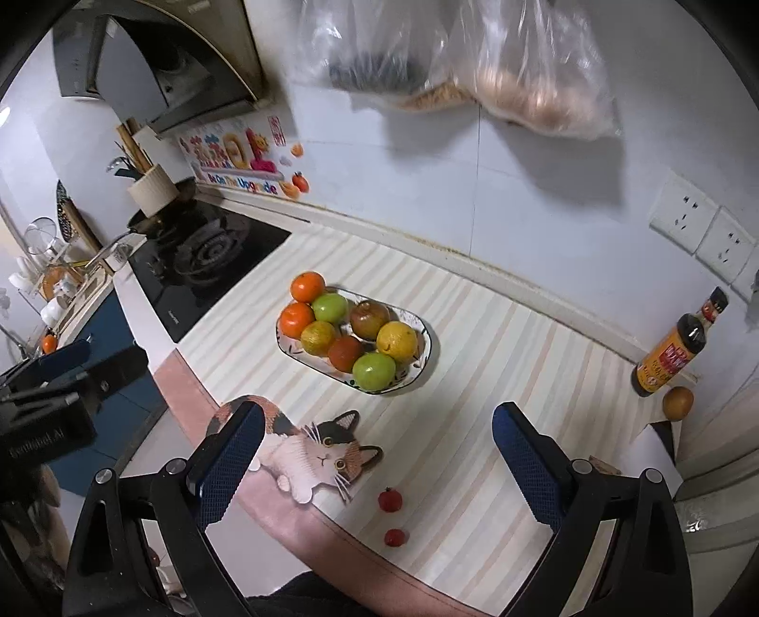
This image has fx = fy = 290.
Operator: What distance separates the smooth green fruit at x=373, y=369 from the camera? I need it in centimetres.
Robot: 39.7
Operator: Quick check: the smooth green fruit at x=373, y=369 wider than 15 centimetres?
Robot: no
